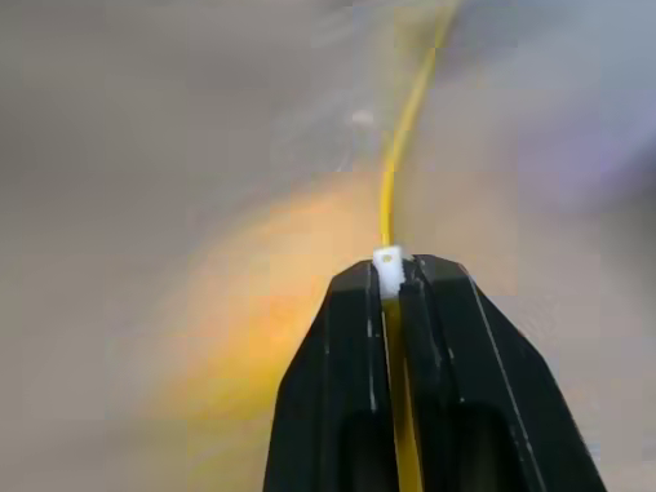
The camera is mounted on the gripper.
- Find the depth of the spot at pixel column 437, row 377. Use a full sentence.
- The distance between the lens and the spot at pixel column 437, row 377 is 0.065 m.
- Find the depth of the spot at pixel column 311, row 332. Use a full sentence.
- The distance between the lens and the spot at pixel column 311, row 332 is 0.075 m.
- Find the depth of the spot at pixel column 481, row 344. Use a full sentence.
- The distance between the lens and the spot at pixel column 481, row 344 is 0.067 m.
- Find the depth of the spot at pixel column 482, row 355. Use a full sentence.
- The distance between the lens and the spot at pixel column 482, row 355 is 0.066 m.
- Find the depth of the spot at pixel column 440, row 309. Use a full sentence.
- The distance between the lens and the spot at pixel column 440, row 309 is 0.073 m.
